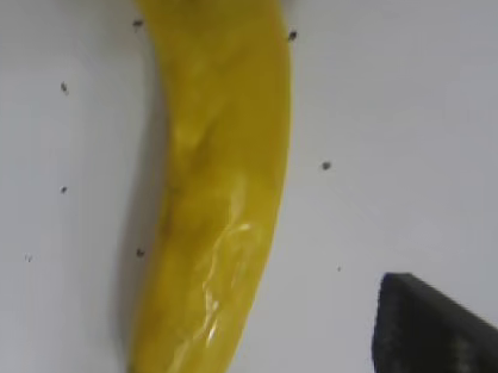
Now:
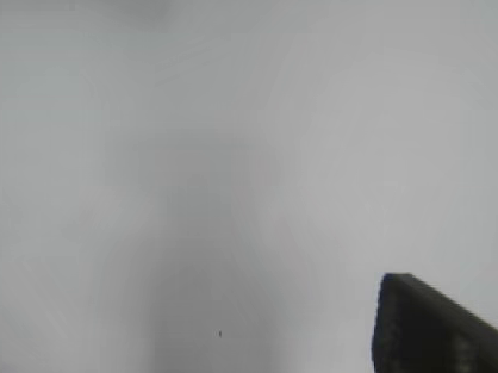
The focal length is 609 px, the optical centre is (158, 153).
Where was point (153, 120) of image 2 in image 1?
out of view
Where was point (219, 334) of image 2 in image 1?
out of view
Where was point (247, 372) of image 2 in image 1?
out of view
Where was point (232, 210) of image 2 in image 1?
out of view
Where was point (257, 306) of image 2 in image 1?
out of view
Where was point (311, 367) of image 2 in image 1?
out of view
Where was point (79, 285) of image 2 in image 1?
out of view
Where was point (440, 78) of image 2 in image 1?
out of view
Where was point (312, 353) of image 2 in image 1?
out of view
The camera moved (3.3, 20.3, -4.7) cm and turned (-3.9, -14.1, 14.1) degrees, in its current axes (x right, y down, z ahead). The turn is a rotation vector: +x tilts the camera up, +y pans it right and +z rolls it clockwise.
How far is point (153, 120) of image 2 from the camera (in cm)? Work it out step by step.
Same point in image 1: out of view, so can't triangulate
Estimated depth: about 27.8 cm
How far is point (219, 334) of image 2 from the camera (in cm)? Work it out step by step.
Same point in image 1: out of view, so can't triangulate
Estimated depth: about 30.2 cm
